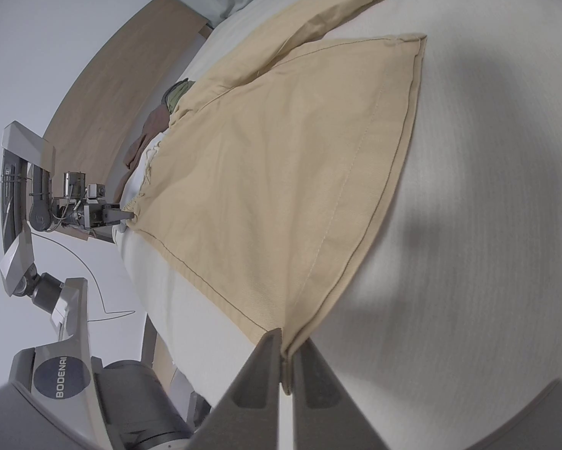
the point at <155, 197> distance from viewpoint: 29.6 centimeters.
the point at <417, 170> distance from viewpoint: 8.8 centimeters.
the point at <271, 130> distance from viewpoint: 15.8 centimeters.
the point at <269, 184> distance from viewpoint: 14.3 centimeters.
the point at <337, 218> distance from viewpoint: 10.1 centimeters.
the point at <396, 126> distance from viewpoint: 9.4 centimeters.
est. distance the point at <271, 130> to the point at <269, 184>: 5.2 centimeters.
